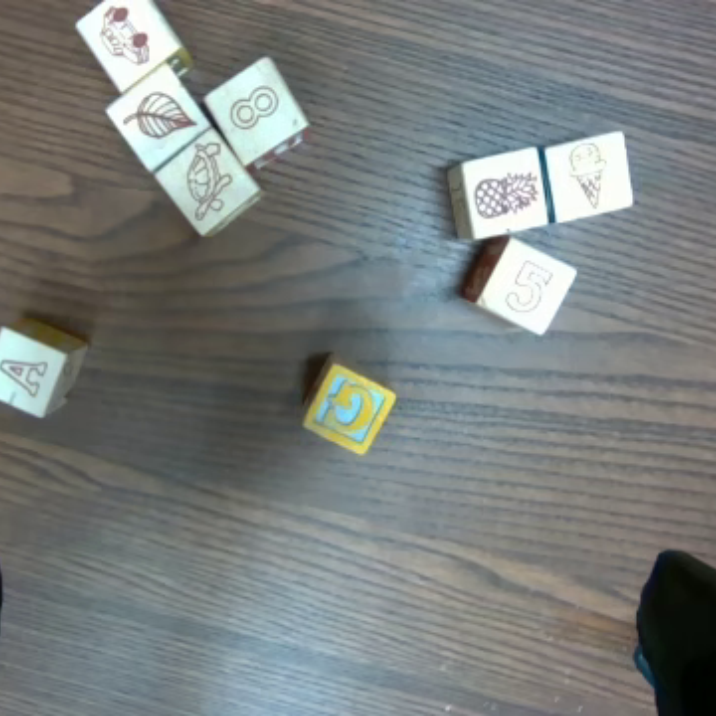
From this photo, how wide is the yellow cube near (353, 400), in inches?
approx. 1.3 in
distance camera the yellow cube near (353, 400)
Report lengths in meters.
approx. 0.265 m
